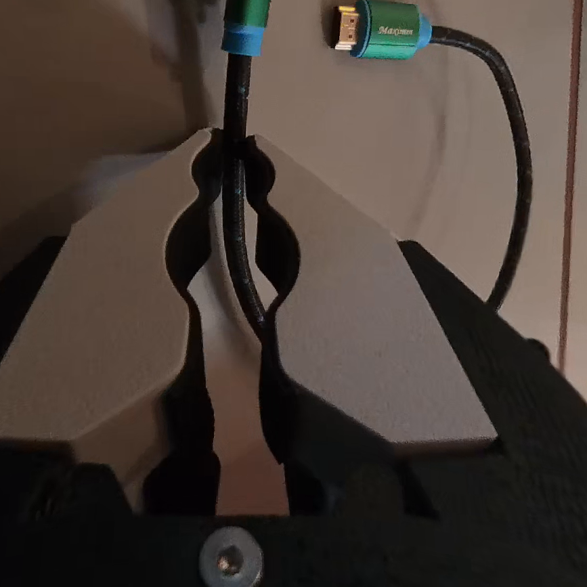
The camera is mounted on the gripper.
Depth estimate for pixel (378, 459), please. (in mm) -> roughly 70 millimeters
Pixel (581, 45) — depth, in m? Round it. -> roughly 0.38 meters
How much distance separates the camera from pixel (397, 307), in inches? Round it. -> roughly 3 inches
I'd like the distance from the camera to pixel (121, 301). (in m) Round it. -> roughly 0.08 meters
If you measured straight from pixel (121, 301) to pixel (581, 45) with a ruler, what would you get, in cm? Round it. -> roughly 41 centimeters
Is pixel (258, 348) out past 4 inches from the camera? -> yes
